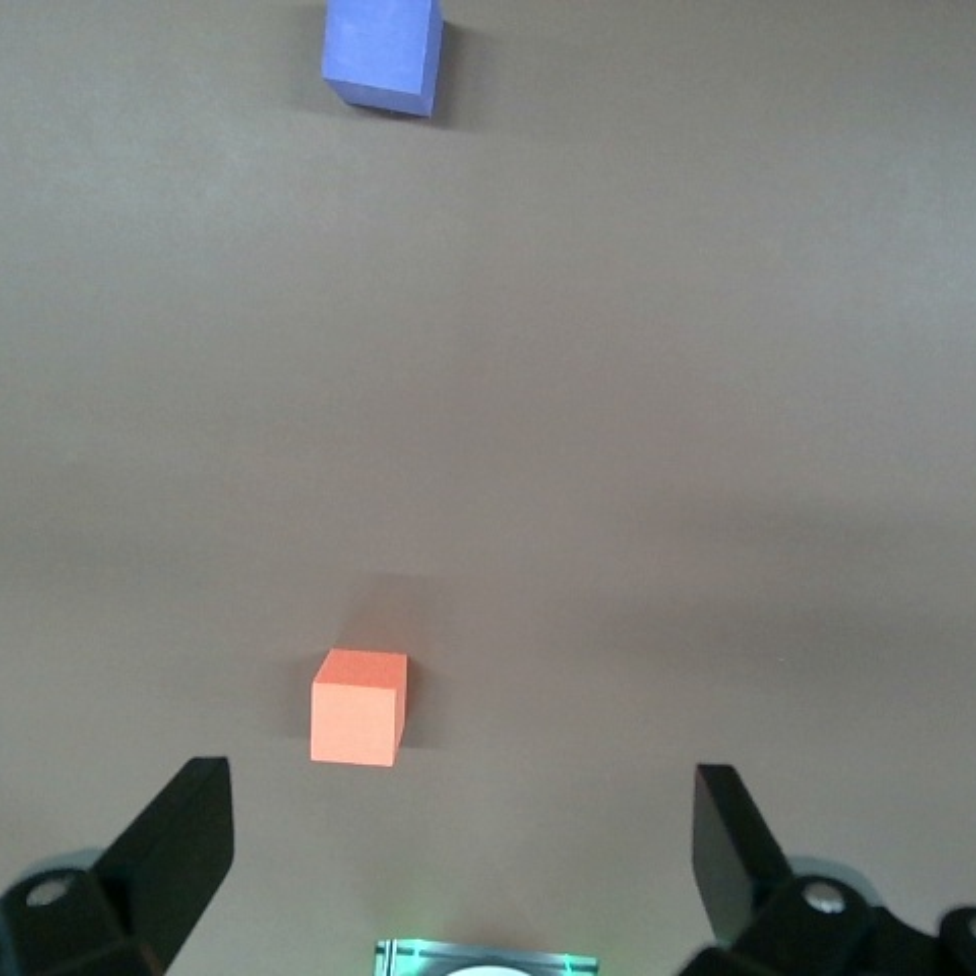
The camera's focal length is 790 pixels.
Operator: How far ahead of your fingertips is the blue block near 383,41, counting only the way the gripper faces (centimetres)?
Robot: 33 centimetres
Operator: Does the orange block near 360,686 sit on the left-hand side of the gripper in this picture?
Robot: yes
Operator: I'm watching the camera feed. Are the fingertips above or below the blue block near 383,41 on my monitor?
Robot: below
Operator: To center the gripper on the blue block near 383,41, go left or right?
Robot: left
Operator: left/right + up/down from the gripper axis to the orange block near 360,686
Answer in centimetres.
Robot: left by 10 centimetres, down by 13 centimetres
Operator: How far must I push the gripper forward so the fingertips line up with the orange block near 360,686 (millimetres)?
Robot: 390 millimetres
